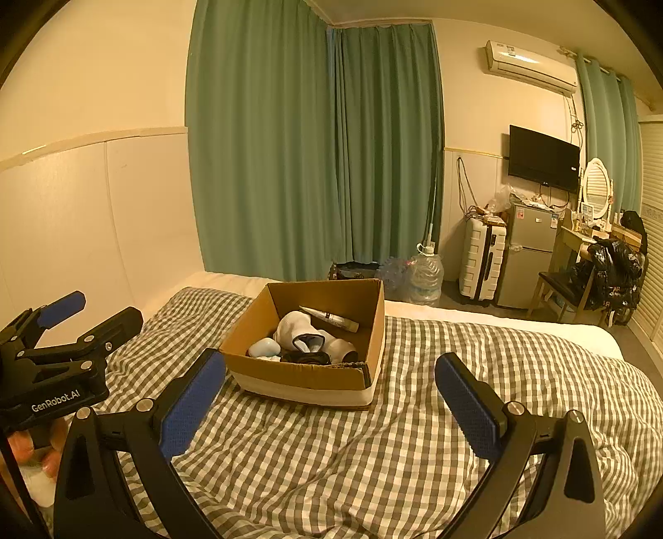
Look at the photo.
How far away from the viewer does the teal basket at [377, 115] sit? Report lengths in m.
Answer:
can't see any teal basket
